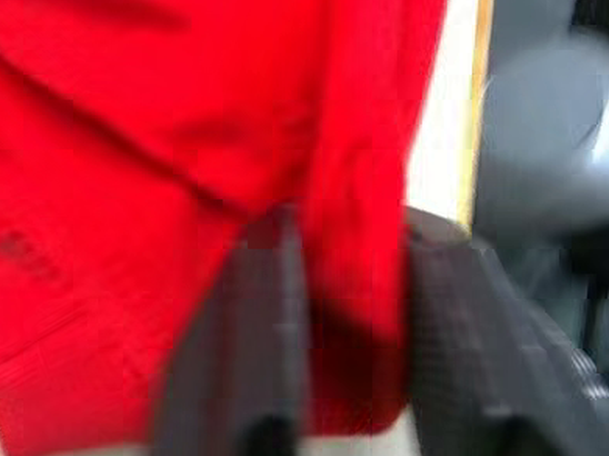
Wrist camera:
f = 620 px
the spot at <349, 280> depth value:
3 inches
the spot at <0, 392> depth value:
4 inches
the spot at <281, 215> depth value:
3 inches
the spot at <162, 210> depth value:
4 inches
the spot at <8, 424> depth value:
3 inches
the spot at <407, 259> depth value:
3 inches
